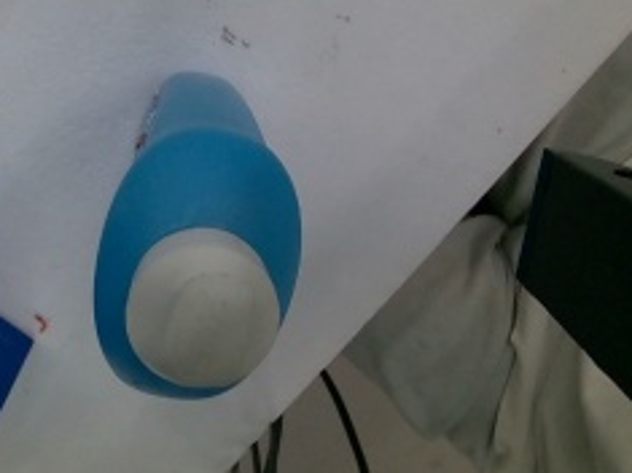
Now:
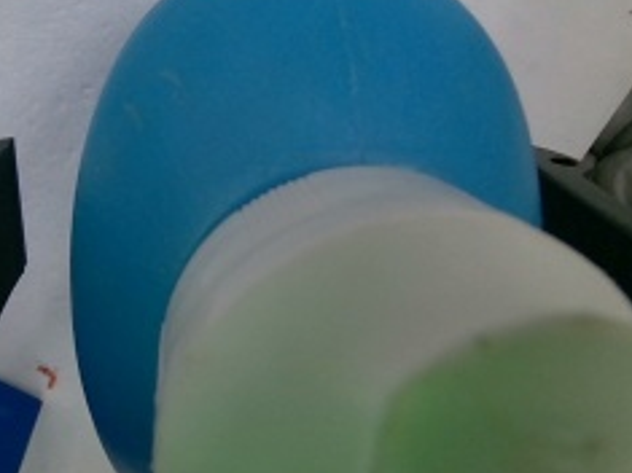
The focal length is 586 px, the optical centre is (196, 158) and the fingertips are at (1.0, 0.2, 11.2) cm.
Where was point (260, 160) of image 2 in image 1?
[178, 218]
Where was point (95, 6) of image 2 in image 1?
[121, 66]
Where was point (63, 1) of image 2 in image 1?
[99, 59]
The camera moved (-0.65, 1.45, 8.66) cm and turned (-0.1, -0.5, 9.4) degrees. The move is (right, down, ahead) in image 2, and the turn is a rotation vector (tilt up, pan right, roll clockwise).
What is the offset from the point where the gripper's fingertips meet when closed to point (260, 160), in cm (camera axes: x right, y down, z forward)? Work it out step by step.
Match in image 1: (178, 218)
Lens distortion: small
Without the rotation = (178, 218) rotated by (0.1, 0.5, -9.4) degrees = (193, 219)
Parallax in x = 193 - 260 = -67 px
Pixels from centre = 193 - 196 = -3 px
Depth = (focal length * move right - pixels from centre * move ahead) / parallax = (586 * (-0.65) - (-3) * 8.66) / (-67) = (-380.9 - (-25.98)) / (-67) = -354.92 / (-67) = 5.3 cm
Right of the camera = (x - centre x) * depth / focal length = (260 - 196) * 5.3 / 586 = 0.6 cm
Down from the camera = (y - centre y) * depth / focal length = (160 - 158) * 5.3 / 586 = 0.0 cm
From the fingertips = (right, down, depth) - fingertips = (0.6, 0.0, 5.3) - (1.0, 0.2, 11.2) = (-0.4, -0.2, -5.9) cm
Between the fingers? no
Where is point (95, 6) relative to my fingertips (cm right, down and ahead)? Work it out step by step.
Match in image 1: (121, 66)
Lens distortion: small
Without the rotation = (121, 66) rotated by (0.1, 0.5, -9.4) degrees = (112, 78)
Parallax in y = 78 - 6 = 72 px
Pixels from centre = 78 - 158 = -80 px
Depth = (focal length * move down - pixels from centre * move ahead) / parallax = (586 * 1.45 - (-80) * 8.66) / 72 = (849.7 - (-692.8)) / 72 = 1542.5 / 72 = 21.4 cm
Right of the camera = (x - centre x) * depth / focal length = (95 - 196) * 21.4 / 586 = -3.7 cm
Down from the camera = (y - centre y) * depth / focal length = (6 - 158) * 21.4 / 586 = -5.6 cm
From the fingertips = (right, down, depth) - fingertips = (-3.7, -5.6, 21.4) - (1.0, 0.2, 11.2) = (-4.7, -5.8, 10.2) cm
Between the fingers? no
